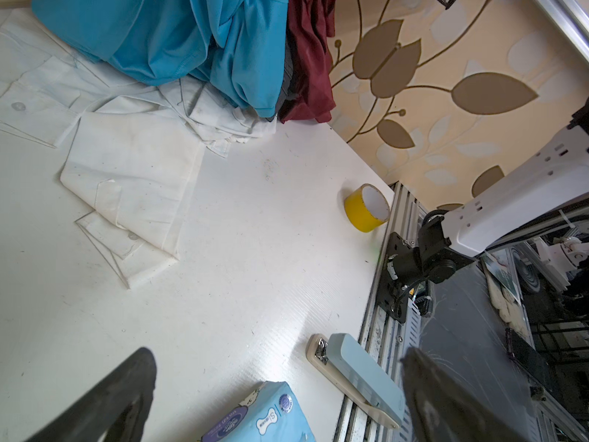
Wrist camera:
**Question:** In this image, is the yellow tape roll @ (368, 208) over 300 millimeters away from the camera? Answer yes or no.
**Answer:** Yes.

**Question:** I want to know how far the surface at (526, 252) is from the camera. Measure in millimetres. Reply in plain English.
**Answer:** The camera is 1121 millimeters from the surface at (526, 252).

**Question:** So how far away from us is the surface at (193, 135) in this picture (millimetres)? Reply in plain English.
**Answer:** Depth: 396 millimeters.

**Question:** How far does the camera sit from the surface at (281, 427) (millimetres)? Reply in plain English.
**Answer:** The camera is 243 millimeters from the surface at (281, 427).

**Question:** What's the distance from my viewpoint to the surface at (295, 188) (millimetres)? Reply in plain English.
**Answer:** Depth: 493 millimeters.

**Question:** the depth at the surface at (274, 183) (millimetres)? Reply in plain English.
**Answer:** Maybe 466 millimeters.

